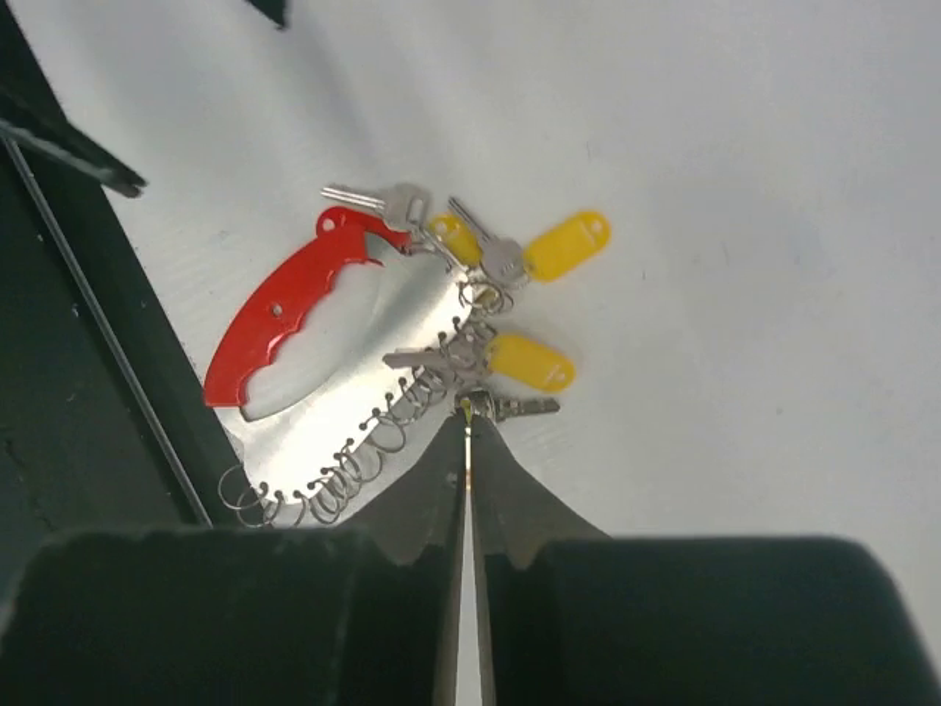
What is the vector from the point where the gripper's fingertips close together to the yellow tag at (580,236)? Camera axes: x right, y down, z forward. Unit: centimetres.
5.5, -7.9, 13.4

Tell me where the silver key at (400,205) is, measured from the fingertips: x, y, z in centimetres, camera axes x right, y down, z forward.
-3.4, -9.4, 13.3

